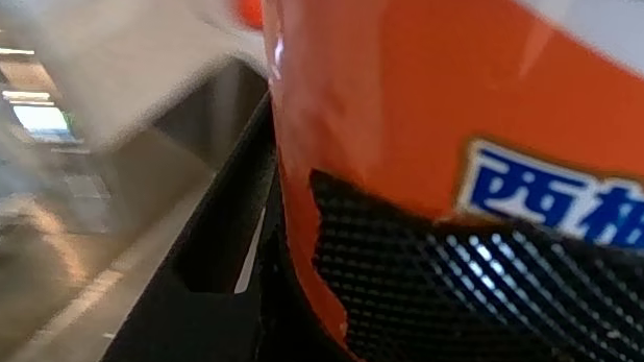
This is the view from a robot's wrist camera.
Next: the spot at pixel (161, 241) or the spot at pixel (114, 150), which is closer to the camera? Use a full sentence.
Weighing the spot at pixel (161, 241) against the spot at pixel (114, 150) for camera distance, the nearer is the spot at pixel (114, 150).
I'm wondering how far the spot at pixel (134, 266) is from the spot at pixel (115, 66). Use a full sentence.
From the spot at pixel (115, 66) to the spot at pixel (134, 266) it is 216 millimetres.
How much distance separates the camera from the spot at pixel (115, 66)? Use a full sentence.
The distance between the lens and the spot at pixel (115, 66) is 662 millimetres.
